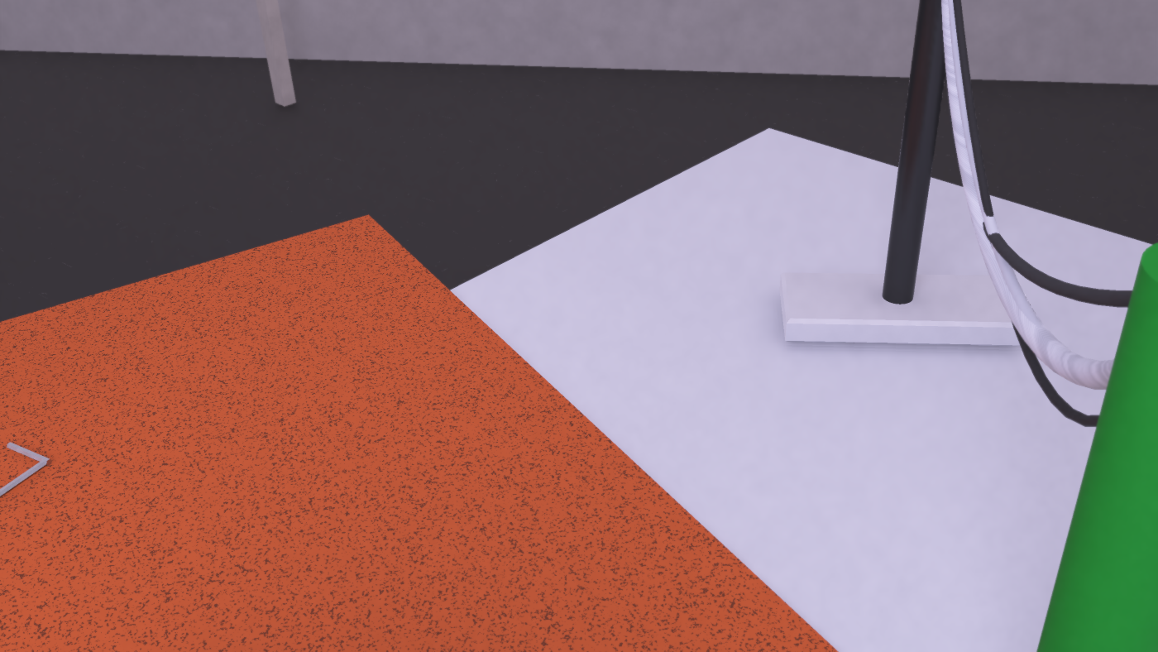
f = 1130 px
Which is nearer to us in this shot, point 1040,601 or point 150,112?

Point 1040,601.

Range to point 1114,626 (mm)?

Around 283 mm.

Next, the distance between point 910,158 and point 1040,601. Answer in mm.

Around 225 mm.

